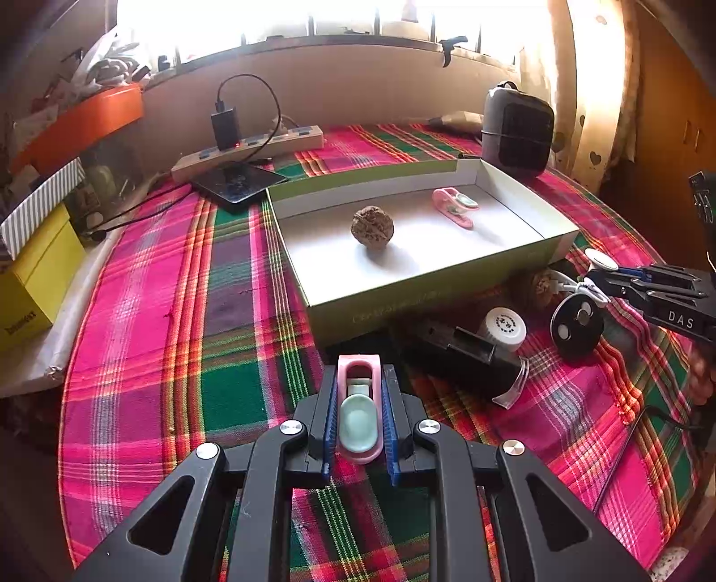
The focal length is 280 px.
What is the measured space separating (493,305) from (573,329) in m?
0.061

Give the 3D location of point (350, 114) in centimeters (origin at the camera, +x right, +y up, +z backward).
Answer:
(-1.6, 41.2, -49.8)

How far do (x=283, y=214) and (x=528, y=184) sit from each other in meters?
0.344

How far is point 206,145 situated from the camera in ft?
1.435

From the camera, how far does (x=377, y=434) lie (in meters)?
0.096

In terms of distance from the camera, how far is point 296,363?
0.484 feet

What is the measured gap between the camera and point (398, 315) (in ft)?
0.521

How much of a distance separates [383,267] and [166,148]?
1.805 ft

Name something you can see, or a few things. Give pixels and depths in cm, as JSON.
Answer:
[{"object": "plaid table", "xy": [179, 314], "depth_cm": 17.0}, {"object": "walnut", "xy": [372, 227], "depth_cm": 19.2}, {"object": "black disc", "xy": [577, 323], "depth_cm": 13.7}, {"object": "white cap", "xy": [504, 325], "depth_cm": 14.0}, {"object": "open tray", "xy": [430, 278], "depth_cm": 14.5}, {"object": "pink clip", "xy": [359, 410], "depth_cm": 10.0}]

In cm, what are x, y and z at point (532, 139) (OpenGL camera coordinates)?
(25.0, 23.6, -28.5)

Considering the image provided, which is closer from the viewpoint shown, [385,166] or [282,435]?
[282,435]

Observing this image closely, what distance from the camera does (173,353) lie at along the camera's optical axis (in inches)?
5.88

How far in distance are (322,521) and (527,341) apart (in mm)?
156

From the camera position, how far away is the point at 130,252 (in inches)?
8.88

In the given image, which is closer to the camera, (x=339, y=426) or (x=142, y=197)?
(x=339, y=426)

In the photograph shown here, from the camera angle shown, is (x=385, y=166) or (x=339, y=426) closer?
(x=339, y=426)

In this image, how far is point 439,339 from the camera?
5.20 inches

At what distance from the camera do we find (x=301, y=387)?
0.138 m
